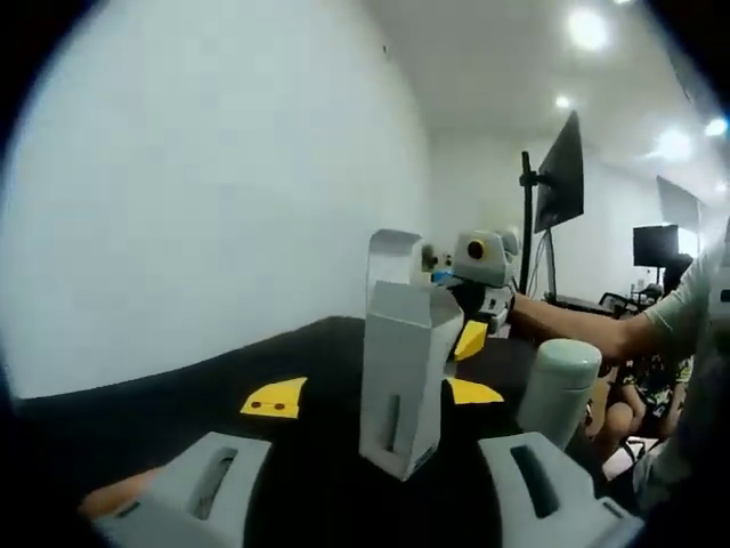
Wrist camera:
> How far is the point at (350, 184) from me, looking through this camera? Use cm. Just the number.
89.3
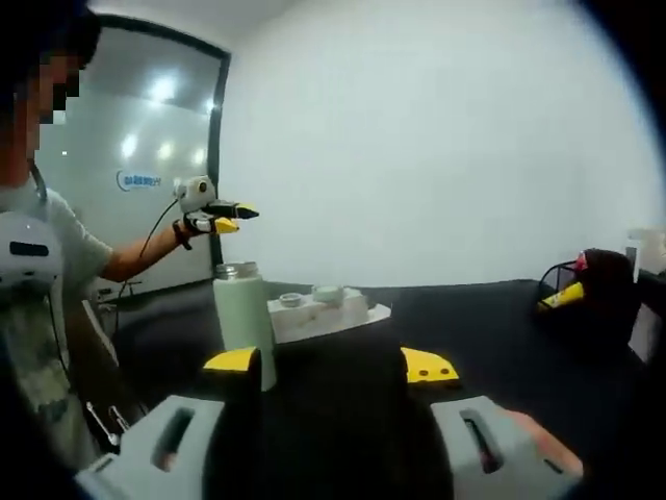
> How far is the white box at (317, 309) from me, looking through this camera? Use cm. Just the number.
38.6
